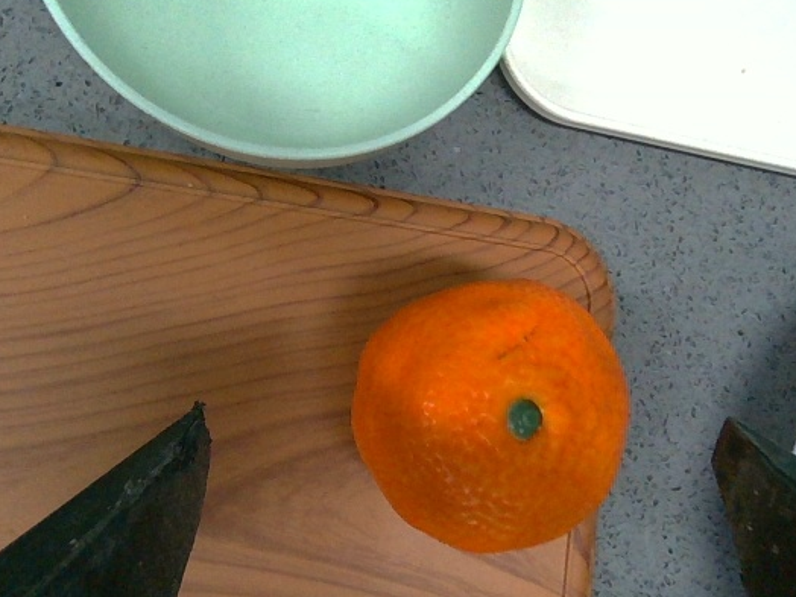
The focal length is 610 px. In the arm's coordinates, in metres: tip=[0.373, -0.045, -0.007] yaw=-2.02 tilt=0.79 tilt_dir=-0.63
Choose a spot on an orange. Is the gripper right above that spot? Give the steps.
Orange: at (491, 413)
Going straight down, the gripper lands at: (416, 447)
Gap right in the picture ~ 0.016 m
Gap up in the picture ~ 0.008 m
Picture right, in the arm's axes = (cos(yaw), sin(yaw)) = (cos(-2.02), sin(-2.02)) = (-0.434, -0.901)
Picture up, in the arm's axes = (-sin(yaw), cos(yaw)) = (0.901, -0.434)
Move = gap right * picture right + gap up * picture up = 0.016 * (-0.434, -0.901) + 0.008 * (0.901, -0.434) = (0.000, -0.018) m
Target = tip + move = (0.373, -0.045) + (0.000, -0.018) = (0.373, -0.063) m
Length of the move = sqrt(0.000**2 + (-0.018)**2) = 0.018 m
Lined up (within 0.02 m)? 0.018 < 0.02, so yes
